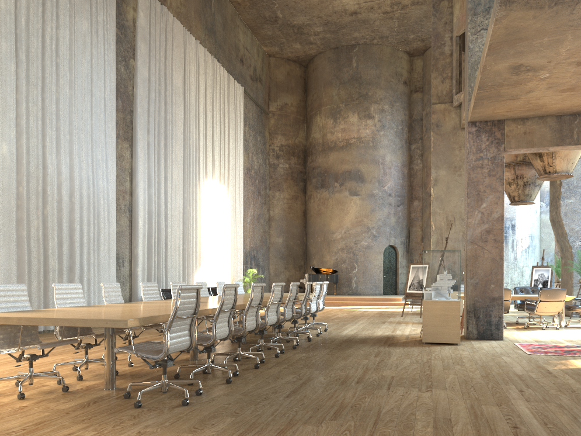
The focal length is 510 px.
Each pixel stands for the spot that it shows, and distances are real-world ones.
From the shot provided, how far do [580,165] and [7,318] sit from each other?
15.1 m

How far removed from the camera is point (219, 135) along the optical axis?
18754 mm

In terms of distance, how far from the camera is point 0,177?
8.99 metres

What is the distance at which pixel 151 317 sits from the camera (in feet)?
13.8

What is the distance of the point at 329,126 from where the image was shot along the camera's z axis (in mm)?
24274

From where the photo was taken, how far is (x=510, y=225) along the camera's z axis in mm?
21753

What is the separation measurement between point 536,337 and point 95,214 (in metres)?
9.37

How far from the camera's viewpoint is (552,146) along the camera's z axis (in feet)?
29.5

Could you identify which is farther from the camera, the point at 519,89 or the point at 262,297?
the point at 519,89

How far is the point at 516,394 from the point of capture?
4622mm

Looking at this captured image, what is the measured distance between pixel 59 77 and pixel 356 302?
13.5 metres

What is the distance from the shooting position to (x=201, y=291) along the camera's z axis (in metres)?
9.07

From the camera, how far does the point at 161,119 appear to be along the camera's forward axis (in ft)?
47.9

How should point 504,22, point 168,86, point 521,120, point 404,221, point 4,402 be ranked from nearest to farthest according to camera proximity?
point 4,402 → point 504,22 → point 521,120 → point 168,86 → point 404,221

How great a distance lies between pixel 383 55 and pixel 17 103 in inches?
708

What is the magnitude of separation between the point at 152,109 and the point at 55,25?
3.65m

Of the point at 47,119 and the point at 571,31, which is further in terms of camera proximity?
the point at 47,119

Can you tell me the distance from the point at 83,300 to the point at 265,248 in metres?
18.0

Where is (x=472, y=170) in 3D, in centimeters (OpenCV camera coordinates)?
(321, -83, 928)

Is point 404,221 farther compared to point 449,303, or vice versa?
point 404,221

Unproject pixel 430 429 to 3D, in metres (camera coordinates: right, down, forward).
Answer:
(1.00, 1.50, 3.50)

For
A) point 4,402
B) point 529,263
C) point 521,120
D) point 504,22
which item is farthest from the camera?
point 529,263

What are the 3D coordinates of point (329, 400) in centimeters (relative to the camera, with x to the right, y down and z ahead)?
(35, 160, 438)
